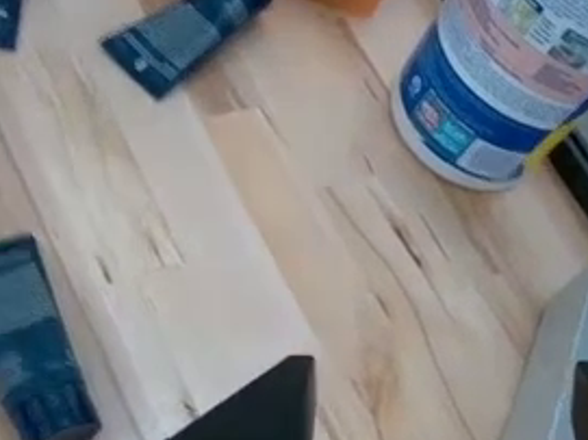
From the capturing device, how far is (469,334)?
1.275 feet

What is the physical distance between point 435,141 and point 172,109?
15.2 cm

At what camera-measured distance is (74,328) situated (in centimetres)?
32.6

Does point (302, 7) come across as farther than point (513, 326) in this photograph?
Yes

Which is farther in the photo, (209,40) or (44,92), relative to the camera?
(209,40)

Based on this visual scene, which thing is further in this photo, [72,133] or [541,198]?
[541,198]

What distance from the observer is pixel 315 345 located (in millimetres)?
357

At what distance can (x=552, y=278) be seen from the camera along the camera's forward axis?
1.410ft

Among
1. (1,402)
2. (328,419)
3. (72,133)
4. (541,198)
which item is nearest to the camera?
(1,402)

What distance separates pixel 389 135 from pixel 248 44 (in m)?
0.10

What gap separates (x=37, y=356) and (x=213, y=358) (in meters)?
0.08

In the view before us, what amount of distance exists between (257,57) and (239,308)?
0.556 ft

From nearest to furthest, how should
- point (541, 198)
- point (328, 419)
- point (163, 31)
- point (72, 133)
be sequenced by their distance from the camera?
point (328, 419) → point (72, 133) → point (163, 31) → point (541, 198)

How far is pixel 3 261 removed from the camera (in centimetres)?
32.3

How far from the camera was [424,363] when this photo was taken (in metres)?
0.37

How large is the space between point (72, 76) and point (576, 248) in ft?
1.05

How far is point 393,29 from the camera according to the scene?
1.647 feet

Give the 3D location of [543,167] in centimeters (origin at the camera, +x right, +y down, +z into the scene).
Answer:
(17.3, -3.6, 47.7)

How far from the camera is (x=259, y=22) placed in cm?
46.1

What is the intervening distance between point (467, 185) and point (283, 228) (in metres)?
0.13

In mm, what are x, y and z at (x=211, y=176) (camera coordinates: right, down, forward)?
(-43, -23, 390)

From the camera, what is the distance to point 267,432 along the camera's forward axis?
0.08 metres

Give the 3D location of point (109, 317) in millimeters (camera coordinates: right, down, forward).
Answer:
(-83, 45, 333)
